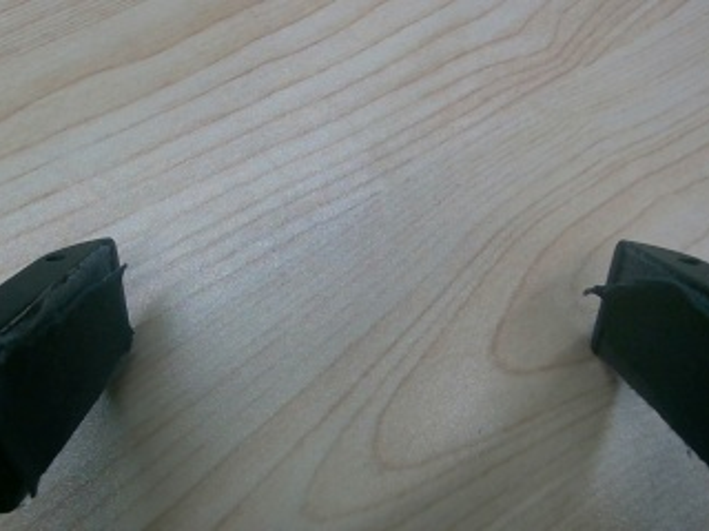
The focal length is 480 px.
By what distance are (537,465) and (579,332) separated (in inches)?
1.13

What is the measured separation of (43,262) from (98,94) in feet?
0.202

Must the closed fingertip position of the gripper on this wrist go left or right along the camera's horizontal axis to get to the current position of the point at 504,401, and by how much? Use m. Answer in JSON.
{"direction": "right", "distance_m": 0.027}

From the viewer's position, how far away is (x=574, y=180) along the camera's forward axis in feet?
0.382

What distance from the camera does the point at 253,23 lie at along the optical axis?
127 mm

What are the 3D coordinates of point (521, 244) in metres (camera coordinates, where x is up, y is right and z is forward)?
(0.005, 0.037, 0.109)

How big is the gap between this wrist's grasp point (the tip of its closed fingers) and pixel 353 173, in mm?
24

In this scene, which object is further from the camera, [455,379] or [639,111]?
[639,111]

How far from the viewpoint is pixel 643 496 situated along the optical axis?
92 millimetres

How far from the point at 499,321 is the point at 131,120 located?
97 millimetres

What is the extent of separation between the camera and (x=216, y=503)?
85 mm

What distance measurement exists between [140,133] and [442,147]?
0.238 feet

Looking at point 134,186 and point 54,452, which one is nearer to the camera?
point 54,452

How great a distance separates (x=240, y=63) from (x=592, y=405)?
11.3cm

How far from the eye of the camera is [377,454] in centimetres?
9.1

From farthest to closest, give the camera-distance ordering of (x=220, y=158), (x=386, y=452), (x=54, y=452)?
(x=220, y=158), (x=386, y=452), (x=54, y=452)

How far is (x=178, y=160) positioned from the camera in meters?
0.110

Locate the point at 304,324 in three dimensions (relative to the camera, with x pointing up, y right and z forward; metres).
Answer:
(-0.012, -0.010, 0.099)

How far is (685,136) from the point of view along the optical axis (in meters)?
0.123

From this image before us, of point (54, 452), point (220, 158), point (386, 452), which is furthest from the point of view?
point (220, 158)

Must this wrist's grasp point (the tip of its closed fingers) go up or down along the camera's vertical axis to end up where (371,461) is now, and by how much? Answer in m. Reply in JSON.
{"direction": "down", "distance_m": 0.035}

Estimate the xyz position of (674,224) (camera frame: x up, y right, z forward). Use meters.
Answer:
(0.009, 0.073, 0.114)

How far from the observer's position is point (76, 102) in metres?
0.114

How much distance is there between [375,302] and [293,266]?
0.75 inches

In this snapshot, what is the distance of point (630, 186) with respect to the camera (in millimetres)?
117

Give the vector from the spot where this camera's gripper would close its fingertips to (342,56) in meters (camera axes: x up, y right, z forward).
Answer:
(0.057, -0.006, 0.013)

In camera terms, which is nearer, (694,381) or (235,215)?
(694,381)
